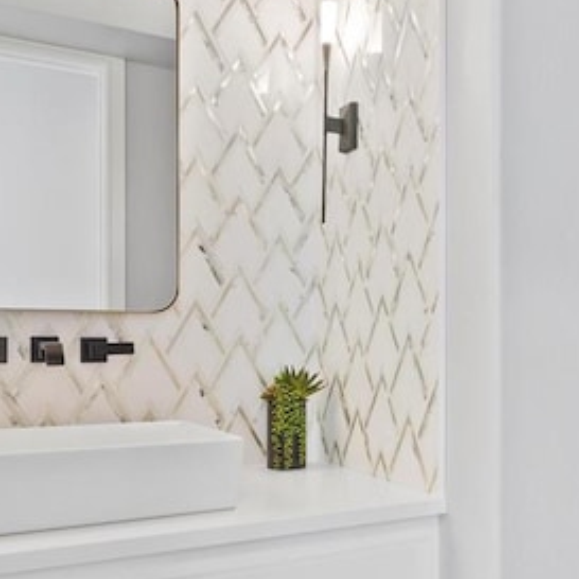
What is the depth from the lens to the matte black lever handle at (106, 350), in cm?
170.3
